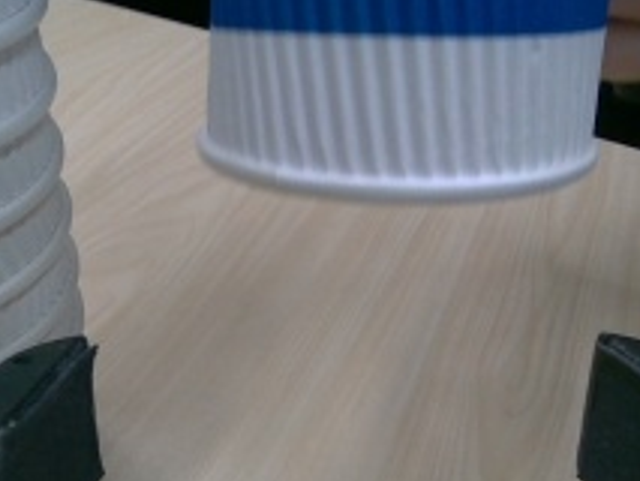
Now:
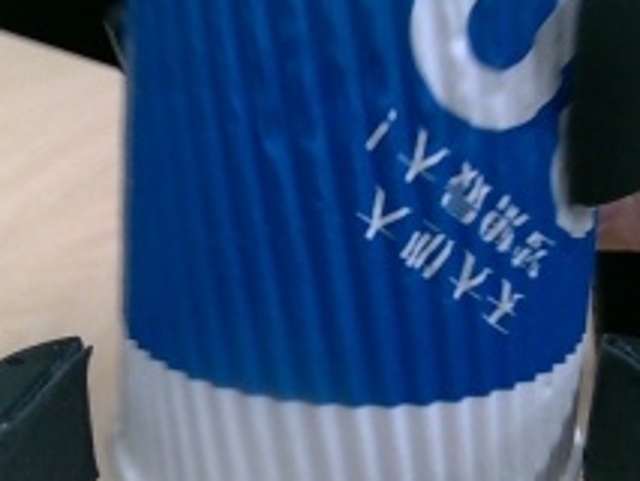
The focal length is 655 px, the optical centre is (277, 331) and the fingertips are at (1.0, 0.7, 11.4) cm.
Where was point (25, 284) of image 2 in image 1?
[113, 244]
